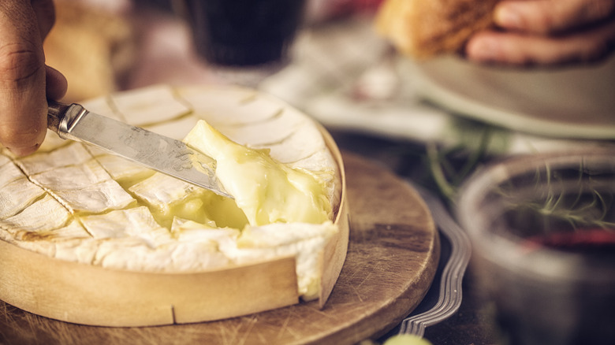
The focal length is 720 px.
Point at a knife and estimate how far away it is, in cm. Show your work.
Pixel: (134, 144)
Endpoints: (49, 111), (233, 198)
Apparent span = √((233 - 49)² + (198 - 111)²) = 204 px
Actual span ≈ 6.8 cm
Distance from the camera = focal length · actual span / apparent span = 720 · 6.8 / 204 = 24.0 cm
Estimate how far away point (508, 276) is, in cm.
21.0
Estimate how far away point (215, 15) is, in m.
0.314
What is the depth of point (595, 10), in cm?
29.8
